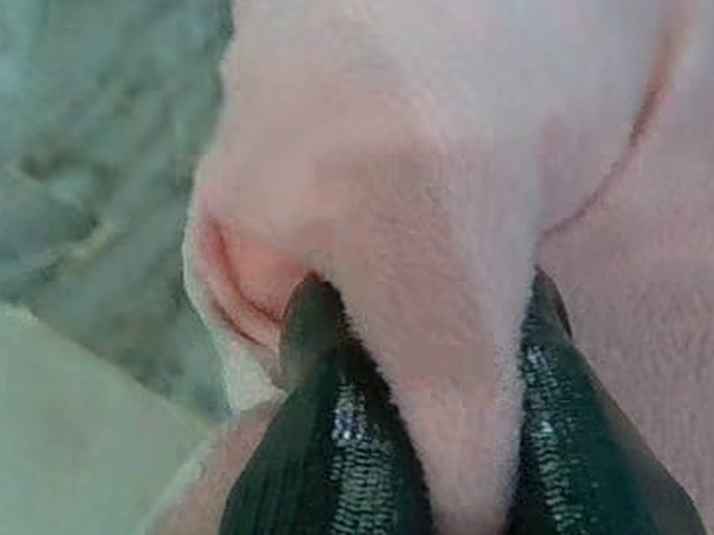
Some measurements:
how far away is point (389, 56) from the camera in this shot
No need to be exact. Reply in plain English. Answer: That's 84mm.
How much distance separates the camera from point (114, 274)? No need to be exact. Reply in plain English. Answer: The camera is 572mm from point (114, 274).
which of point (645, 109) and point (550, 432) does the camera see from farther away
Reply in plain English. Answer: Point (645, 109) is deeper.
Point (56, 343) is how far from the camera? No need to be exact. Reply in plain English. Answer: It's roughly 530mm from the lens.
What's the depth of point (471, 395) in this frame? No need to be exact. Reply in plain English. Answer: About 63mm.
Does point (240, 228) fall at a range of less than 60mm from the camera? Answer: No.
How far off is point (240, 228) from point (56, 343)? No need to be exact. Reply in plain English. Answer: That's roughly 471mm.
